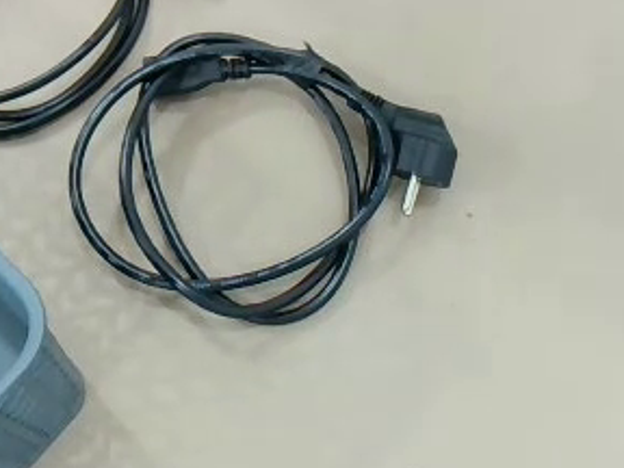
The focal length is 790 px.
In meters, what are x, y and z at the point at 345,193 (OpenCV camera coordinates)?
(0.018, -0.022, 0.423)

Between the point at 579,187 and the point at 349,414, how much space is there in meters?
0.19

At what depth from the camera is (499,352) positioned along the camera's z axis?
399mm

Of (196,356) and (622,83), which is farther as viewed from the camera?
(622,83)

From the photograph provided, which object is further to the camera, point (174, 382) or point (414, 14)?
point (414, 14)

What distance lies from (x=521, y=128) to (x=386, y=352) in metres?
0.16

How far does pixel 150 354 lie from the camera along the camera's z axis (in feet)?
1.26

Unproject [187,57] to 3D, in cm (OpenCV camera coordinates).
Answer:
(-6.5, -9.6, 41.4)

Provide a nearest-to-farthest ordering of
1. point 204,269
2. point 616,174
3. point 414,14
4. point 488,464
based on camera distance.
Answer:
point 488,464
point 204,269
point 616,174
point 414,14

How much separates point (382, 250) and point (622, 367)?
0.482 ft

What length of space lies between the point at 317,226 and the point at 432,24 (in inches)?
5.99

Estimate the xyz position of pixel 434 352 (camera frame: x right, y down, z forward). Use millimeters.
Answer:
(63, 59, 396)

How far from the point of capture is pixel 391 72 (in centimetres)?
45.3

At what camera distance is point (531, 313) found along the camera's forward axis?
1.337ft

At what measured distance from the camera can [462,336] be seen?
15.76 inches

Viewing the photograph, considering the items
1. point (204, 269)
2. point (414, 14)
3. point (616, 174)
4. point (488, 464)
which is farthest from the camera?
point (414, 14)

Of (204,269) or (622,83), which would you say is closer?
(204,269)

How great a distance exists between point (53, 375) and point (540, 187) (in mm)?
283

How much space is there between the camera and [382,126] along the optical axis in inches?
15.87

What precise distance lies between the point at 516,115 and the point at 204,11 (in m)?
0.20

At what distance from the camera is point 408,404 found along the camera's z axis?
0.39 m

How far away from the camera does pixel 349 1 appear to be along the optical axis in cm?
47.0

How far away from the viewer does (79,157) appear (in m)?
0.39
